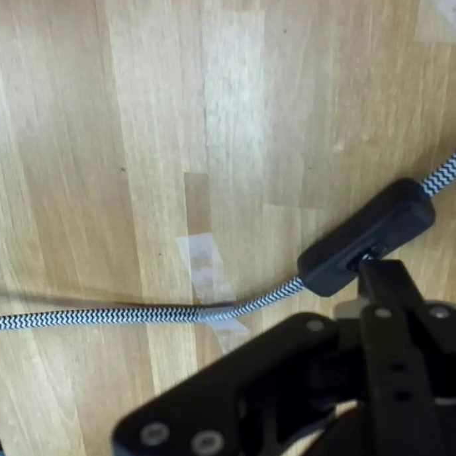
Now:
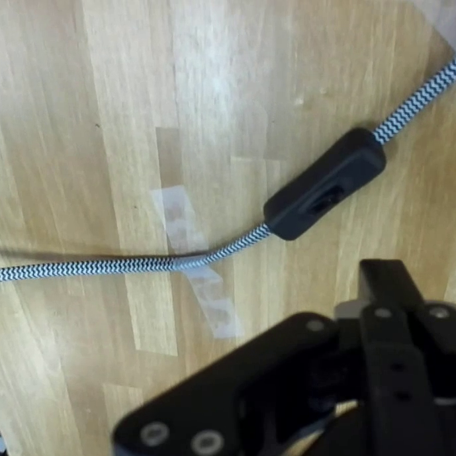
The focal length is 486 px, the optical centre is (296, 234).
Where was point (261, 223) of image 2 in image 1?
[295, 276]
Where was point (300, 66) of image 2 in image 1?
[341, 111]
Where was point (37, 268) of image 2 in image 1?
[55, 315]
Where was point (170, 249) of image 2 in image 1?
[195, 299]
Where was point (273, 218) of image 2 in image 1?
[308, 272]
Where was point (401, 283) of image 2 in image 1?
on the gripper
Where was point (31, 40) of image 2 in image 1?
[57, 81]
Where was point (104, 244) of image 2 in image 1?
[126, 291]
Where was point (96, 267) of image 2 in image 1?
[116, 316]
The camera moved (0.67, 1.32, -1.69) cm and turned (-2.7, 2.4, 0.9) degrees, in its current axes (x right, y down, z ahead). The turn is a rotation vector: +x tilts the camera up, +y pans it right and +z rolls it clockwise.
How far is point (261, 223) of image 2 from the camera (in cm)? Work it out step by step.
In image 1: (295, 276)
Lens distortion: small
With the camera's turn undone = (295, 276) rotated by (2.7, -2.4, -0.9) degrees = (275, 253)
Shift in y = 253 - 223 = 30 px
Pixels from centre = 253 - 234 = 19 px
Depth = (focal length × move down - pixels from centre × move ahead) / shift = (486 × 1.32 - 19 × (-1.69)) / 30 = (641.52 - (-32.11)) / 30 = 673.63 / 30 = 22.5 cm
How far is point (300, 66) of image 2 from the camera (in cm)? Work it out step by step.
In image 1: (341, 111)
Lens distortion: small
With the camera's turn undone = (341, 111) rotated by (2.7, -2.4, -0.9) degrees = (319, 86)
Shift in y = 86 - 66 = 20 px
Pixels from centre = 86 - 234 = -148 px
Depth = (focal length × move down - pixels from centre × move ahead) / shift = (486 × 1.32 - (-148) × (-1.69)) / 20 = (641.52 - 250.12) / 20 = 391.4 / 20 = 19.6 cm
